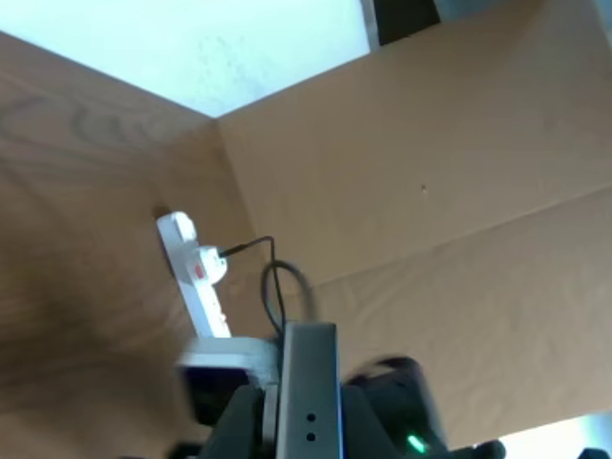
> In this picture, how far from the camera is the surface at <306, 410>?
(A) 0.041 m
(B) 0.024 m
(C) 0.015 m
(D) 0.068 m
(D) 0.068 m
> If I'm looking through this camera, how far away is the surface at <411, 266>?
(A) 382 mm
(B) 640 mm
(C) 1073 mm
(C) 1073 mm
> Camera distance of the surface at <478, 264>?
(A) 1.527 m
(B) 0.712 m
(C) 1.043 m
(C) 1.043 m
